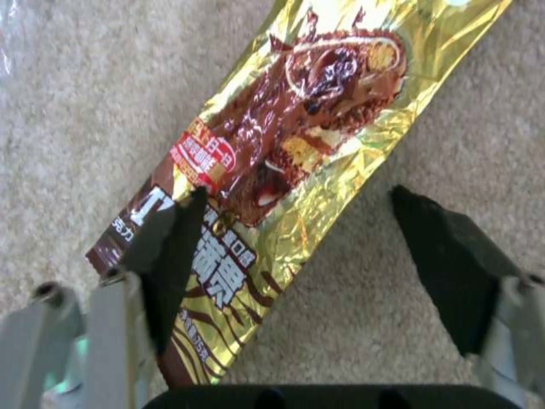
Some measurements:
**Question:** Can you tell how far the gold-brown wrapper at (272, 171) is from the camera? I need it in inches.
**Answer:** It's about 4.5 inches away.

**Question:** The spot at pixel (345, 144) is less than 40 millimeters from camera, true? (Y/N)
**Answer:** N

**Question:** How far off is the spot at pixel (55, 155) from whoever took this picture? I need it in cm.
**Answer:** Maybe 13.2 centimeters.

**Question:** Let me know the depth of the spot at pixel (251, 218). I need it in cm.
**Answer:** 11.3 centimeters, roughly.

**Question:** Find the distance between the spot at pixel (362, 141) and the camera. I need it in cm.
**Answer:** About 11.0 centimeters.

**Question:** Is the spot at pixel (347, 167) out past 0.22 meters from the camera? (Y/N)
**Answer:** N

